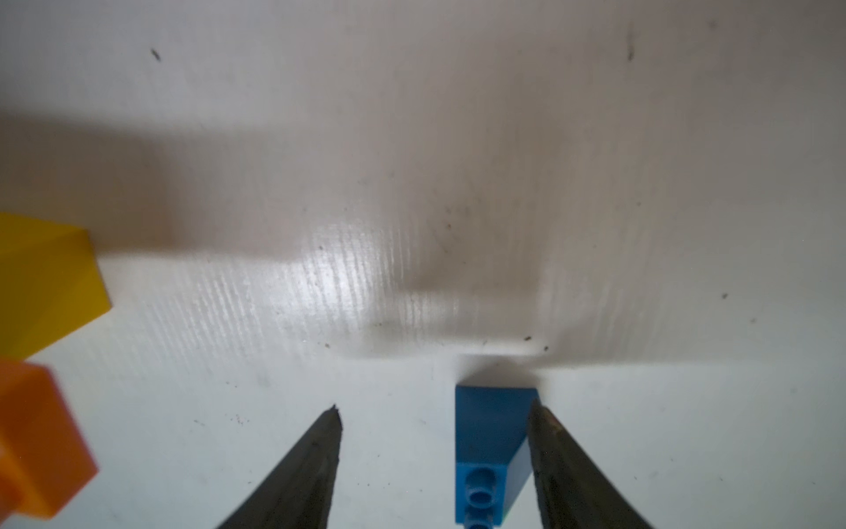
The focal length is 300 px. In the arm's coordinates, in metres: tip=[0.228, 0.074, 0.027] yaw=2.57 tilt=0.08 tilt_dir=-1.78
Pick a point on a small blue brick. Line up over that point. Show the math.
Small blue brick: at (492, 426)
Going straight down, the gripper lands at: (430, 374)
Offset right in the image ≈ 0.023 m
Offset up in the image ≈ -0.006 m
Image right, in the arm's axes = (cos(yaw), sin(yaw)) = (cos(2.57), sin(2.57)) = (-0.841, 0.541)
Image up, in the arm's axes = (-sin(yaw), cos(yaw)) = (-0.541, -0.841)
Move = offset right × image right + offset up × image up = 0.023 × (-0.841, 0.541) + (-0.006) × (-0.541, -0.841) = (-0.016, 0.017) m
Target = tip + move = (0.228, 0.074) + (-0.016, 0.017) = (0.212, 0.091) m
Distance to move = √((-0.016)² + 0.017²) = 0.023 m
Lined up to begin with (within 0.02 m)? 0.023 ≥ 0.02, so no
